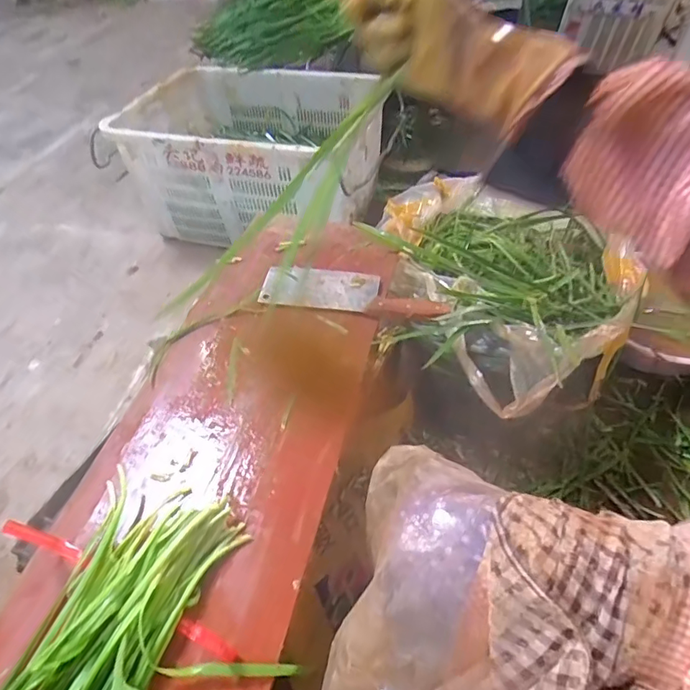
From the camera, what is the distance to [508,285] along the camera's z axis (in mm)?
865

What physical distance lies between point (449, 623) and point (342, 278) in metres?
0.495

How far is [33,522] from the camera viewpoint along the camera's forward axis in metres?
0.541

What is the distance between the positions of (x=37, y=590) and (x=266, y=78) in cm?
140.8

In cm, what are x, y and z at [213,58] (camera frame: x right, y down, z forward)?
(-40.5, -88.4, 149.5)

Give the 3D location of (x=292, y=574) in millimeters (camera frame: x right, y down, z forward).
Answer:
(-52, 228, 481)

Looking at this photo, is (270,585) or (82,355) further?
(82,355)

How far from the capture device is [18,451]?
99.4 cm

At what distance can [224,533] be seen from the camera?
490 millimetres

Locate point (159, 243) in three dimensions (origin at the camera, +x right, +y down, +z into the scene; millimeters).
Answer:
(-563, -308, 1470)

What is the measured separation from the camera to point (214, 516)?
0.480 metres

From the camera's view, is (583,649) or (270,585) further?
(270,585)

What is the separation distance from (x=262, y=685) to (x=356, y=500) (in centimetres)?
29.5

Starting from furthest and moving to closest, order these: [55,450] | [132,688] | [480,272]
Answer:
[55,450] > [480,272] > [132,688]

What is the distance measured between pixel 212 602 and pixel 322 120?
1388mm

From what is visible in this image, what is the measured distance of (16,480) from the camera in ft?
3.154

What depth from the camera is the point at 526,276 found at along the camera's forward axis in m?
0.874

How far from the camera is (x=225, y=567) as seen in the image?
0.476m

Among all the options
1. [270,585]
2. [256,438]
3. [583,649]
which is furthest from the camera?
[256,438]

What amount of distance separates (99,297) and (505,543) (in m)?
1.269

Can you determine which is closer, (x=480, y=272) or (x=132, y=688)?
(x=132, y=688)

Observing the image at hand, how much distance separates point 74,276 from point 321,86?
0.924 metres

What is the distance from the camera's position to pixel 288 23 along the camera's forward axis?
1.418 meters
